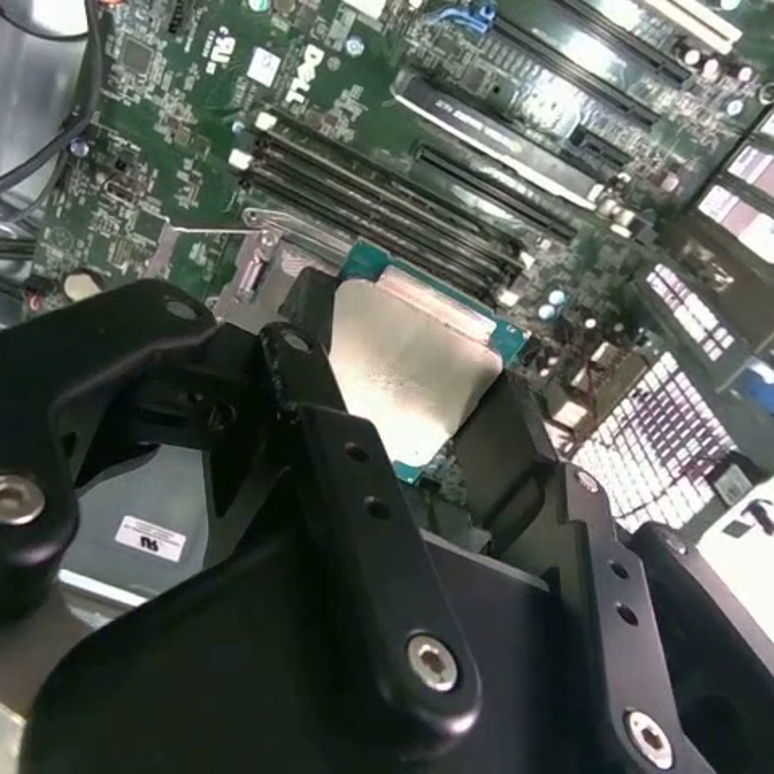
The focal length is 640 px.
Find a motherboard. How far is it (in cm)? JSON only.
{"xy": [513, 145], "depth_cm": 23.7}
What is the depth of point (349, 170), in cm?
31.0
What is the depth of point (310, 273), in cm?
13.9
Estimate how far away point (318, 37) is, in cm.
28.1
